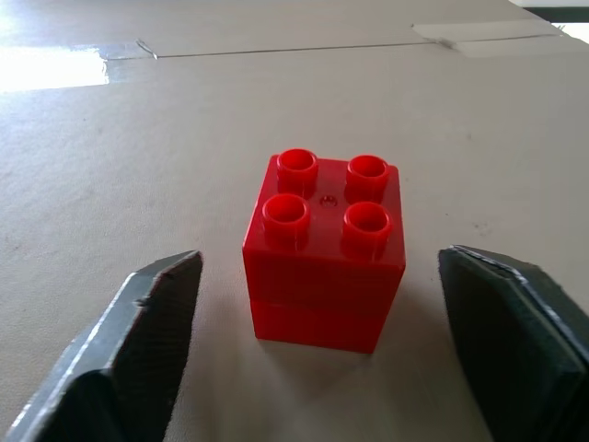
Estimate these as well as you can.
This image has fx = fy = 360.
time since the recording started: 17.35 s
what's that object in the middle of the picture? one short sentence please it's a red toy building block with four round studs on top.
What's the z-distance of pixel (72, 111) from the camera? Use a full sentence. Pixel (72, 111) sits 17.3 cm from the camera.
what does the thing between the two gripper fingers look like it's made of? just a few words shiny hard plastic
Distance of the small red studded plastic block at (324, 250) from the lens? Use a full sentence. From the viewpoint of this photo, the small red studded plastic block at (324, 250) is 7.1 cm away.
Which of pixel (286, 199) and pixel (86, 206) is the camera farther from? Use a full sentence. When pixel (286, 199) and pixel (86, 206) are compared by camera distance, the farther is pixel (86, 206).
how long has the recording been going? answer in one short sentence the recording has been going for 17.35 s.
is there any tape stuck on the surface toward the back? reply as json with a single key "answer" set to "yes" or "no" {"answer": "yes"}
